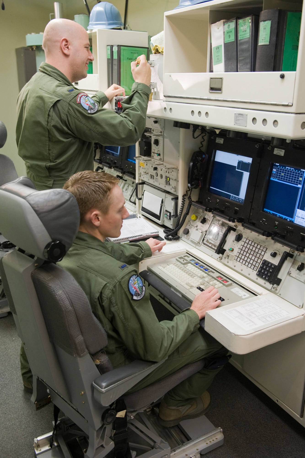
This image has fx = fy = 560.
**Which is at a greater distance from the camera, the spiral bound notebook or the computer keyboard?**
spiral bound notebook

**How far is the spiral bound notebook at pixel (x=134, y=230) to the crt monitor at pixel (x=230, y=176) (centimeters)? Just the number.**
58

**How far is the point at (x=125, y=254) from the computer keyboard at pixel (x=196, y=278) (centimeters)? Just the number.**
34

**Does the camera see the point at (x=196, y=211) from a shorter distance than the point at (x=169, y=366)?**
No.

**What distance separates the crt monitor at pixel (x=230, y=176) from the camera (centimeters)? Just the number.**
260

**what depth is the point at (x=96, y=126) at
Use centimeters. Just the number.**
247

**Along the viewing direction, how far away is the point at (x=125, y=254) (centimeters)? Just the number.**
250

